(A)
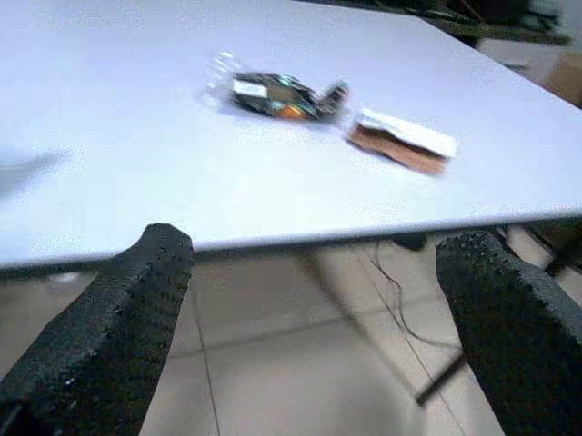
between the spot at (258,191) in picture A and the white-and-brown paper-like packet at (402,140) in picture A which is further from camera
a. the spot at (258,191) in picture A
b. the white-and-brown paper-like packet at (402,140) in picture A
b. the white-and-brown paper-like packet at (402,140) in picture A

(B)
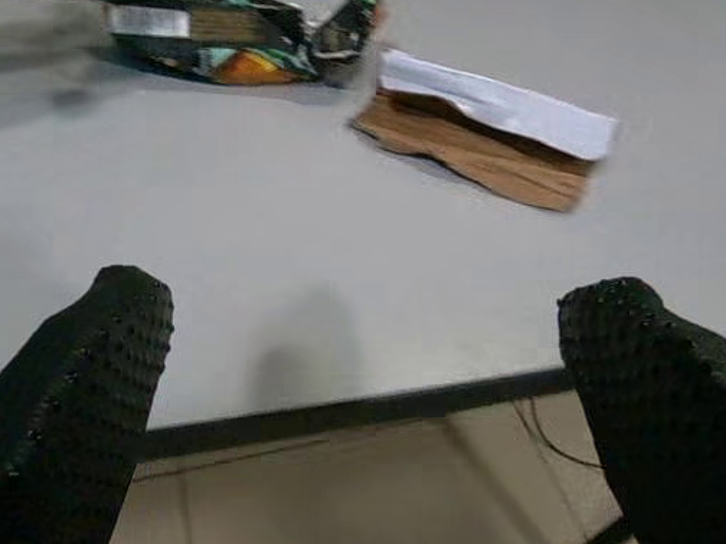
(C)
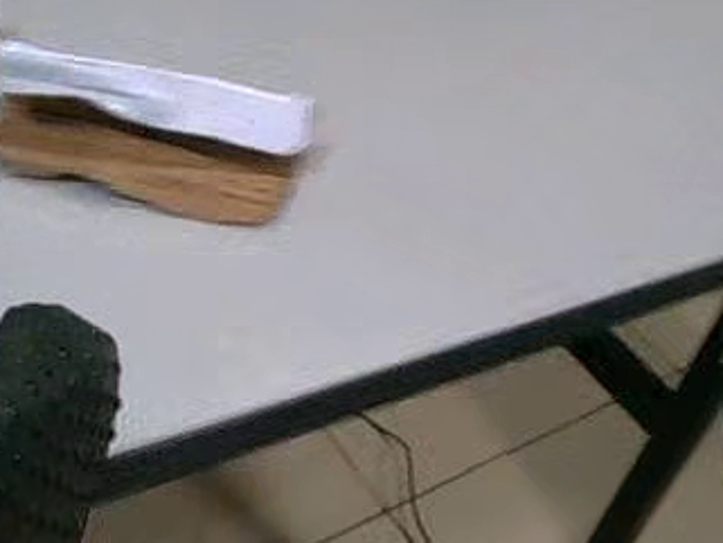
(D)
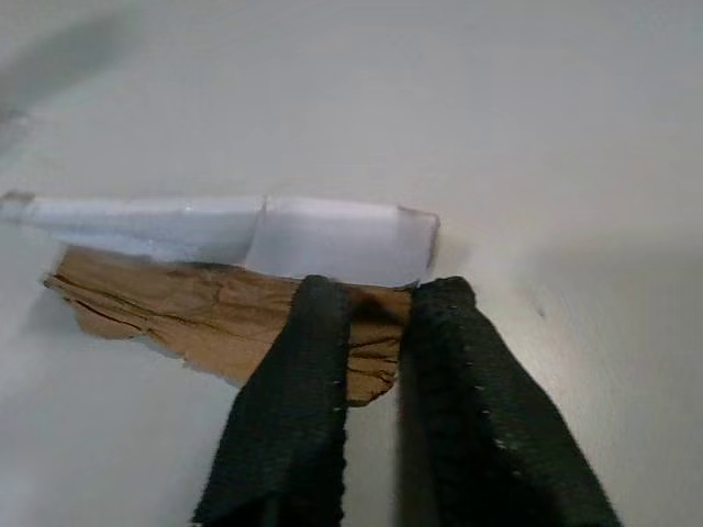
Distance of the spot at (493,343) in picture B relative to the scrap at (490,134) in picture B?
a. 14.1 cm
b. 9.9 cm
b. 9.9 cm

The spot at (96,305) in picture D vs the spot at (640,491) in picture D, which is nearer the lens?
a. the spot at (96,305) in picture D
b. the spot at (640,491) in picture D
b. the spot at (640,491) in picture D

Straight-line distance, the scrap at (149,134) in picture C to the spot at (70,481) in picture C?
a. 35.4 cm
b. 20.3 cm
b. 20.3 cm

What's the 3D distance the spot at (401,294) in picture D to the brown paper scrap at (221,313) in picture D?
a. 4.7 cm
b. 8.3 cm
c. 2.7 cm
a. 4.7 cm

